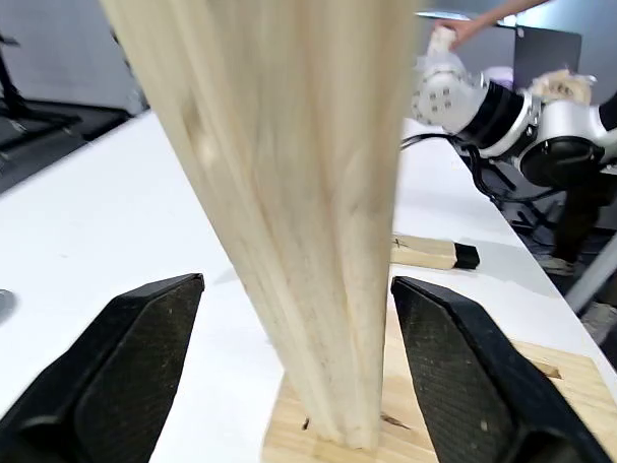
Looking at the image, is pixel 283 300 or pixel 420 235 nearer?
pixel 283 300

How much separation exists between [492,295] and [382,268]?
12.54 inches

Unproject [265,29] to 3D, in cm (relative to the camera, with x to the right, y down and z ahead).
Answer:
(-0.6, -2.6, 4.3)

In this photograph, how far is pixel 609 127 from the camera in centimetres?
30.2

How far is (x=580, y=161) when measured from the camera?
31.2cm

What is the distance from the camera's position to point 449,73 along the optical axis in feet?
1.03

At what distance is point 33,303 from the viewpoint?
0.27 metres

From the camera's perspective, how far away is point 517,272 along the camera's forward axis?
368mm

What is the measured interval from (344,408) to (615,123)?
0.36 m

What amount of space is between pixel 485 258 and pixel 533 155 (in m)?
0.12

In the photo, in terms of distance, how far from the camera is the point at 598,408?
0.22 meters

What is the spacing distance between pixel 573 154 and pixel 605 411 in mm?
231

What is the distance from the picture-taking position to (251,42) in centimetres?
4.4

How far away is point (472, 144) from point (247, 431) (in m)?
0.35

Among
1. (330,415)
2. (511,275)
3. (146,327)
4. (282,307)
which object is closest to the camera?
(146,327)

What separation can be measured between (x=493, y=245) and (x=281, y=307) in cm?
41.1

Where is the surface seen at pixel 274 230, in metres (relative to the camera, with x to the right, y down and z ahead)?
(-0.007, 0.000, 0.067)

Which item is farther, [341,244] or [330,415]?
[330,415]

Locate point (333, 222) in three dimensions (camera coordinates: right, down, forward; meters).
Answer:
(0.005, -0.002, 0.064)

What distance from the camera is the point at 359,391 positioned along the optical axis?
119 mm

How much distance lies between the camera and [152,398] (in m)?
0.07

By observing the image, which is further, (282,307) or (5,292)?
(5,292)

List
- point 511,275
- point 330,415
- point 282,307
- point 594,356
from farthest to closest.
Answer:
1. point 511,275
2. point 594,356
3. point 330,415
4. point 282,307
